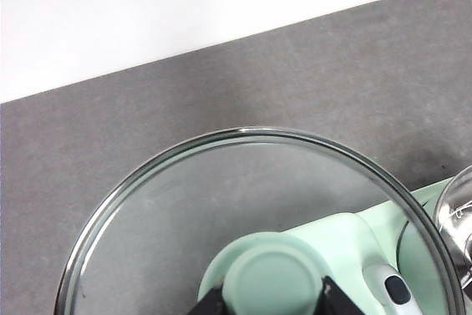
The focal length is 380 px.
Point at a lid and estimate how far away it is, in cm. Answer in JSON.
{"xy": [186, 213], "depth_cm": 46.1}
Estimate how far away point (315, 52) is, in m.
0.553
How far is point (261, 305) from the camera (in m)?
0.106
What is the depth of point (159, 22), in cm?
47.7
